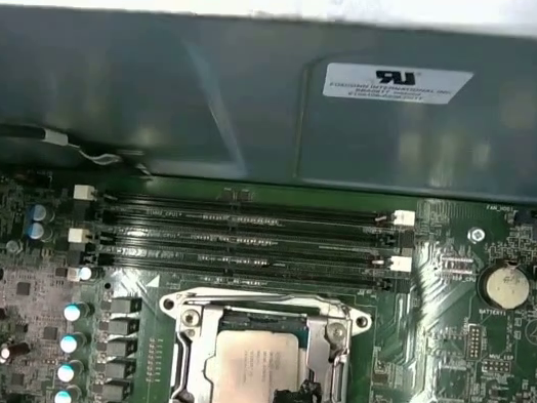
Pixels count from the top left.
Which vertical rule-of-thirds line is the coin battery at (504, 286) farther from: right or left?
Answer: left
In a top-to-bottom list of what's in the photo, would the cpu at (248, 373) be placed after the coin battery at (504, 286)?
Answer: yes
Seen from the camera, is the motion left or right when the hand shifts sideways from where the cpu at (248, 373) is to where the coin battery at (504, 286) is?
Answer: right
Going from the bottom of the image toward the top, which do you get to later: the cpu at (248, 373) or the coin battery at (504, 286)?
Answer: the coin battery
